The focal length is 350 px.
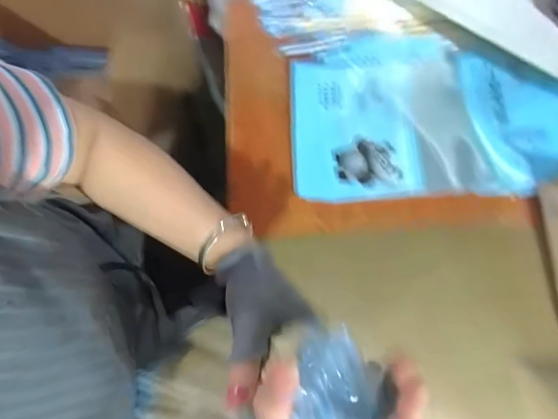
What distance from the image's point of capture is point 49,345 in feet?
0.69

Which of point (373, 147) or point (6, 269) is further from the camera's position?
point (373, 147)

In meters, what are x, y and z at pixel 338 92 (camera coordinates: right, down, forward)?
(0.085, -0.167, 0.497)

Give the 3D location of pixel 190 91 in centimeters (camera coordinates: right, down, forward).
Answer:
(-18.9, -25.2, 73.6)

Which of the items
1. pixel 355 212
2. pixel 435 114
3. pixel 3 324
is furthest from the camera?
pixel 435 114

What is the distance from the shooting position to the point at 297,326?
0.24 metres

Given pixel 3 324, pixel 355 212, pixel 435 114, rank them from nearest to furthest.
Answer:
pixel 3 324, pixel 355 212, pixel 435 114

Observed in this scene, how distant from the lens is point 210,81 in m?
1.06

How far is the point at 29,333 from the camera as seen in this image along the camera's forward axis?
19.9 centimetres

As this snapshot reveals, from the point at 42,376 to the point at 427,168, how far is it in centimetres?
49.4

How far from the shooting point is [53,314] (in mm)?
213

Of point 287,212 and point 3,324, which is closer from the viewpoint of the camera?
point 3,324

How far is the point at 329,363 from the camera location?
214 mm

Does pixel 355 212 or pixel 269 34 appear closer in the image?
pixel 355 212

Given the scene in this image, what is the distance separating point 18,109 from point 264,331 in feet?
0.74

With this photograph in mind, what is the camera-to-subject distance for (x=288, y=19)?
1.714 ft

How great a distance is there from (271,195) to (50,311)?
31.5 centimetres

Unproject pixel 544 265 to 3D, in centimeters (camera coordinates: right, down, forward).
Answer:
(36.6, 7.7, 48.3)

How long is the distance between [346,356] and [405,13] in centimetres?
49.2

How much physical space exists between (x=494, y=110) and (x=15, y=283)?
23.04 inches

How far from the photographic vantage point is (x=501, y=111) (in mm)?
502

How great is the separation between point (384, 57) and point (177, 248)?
15.86 inches

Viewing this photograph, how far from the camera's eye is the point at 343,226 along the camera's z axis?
0.47m
